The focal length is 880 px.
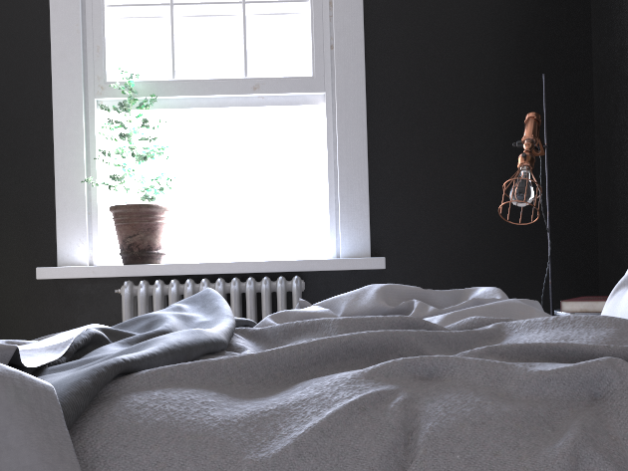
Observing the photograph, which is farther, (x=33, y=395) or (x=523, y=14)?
(x=523, y=14)

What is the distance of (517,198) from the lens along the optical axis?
3.83 m

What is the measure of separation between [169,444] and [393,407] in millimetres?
344

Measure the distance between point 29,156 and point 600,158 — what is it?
3427 millimetres

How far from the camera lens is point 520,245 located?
210 inches

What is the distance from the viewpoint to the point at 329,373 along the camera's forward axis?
1.70 meters

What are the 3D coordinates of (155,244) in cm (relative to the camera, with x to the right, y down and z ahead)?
(-91, 5, 509)

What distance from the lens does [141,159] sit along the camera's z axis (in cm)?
503

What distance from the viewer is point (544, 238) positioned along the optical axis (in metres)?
5.33

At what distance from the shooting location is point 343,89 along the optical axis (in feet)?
17.2

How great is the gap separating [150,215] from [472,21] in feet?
7.42

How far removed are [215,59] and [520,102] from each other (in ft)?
6.09

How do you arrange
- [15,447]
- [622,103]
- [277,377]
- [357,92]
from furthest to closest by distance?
[357,92]
[622,103]
[277,377]
[15,447]

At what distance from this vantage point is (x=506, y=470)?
4.02 feet

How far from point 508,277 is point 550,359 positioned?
3715 mm

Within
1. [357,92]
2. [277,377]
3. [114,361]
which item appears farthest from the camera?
[357,92]

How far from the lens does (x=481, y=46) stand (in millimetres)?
5379

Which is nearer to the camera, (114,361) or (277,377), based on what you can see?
(114,361)

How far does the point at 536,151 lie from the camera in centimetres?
417

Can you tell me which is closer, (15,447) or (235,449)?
(15,447)

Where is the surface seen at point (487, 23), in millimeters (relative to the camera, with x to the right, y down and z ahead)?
(1057, -1288, 5381)

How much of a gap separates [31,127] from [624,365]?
4.62 m

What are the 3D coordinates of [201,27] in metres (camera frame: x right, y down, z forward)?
(-0.66, -1.24, 5.31)
